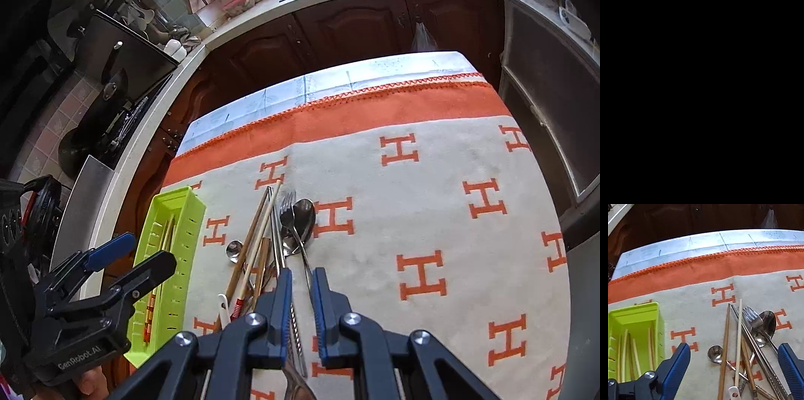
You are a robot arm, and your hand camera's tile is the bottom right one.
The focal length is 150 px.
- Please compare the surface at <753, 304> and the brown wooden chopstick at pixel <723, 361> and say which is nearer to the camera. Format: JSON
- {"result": "brown wooden chopstick at pixel <723, 361>"}
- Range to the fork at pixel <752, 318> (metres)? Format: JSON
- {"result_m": 0.245}
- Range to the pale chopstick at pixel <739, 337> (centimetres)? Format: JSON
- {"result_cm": 23.2}
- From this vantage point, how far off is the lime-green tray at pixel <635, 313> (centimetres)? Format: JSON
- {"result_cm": 25.9}
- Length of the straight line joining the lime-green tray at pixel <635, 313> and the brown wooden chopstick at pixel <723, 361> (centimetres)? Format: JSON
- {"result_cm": 17.9}
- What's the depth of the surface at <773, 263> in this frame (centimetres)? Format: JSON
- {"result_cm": 33.1}
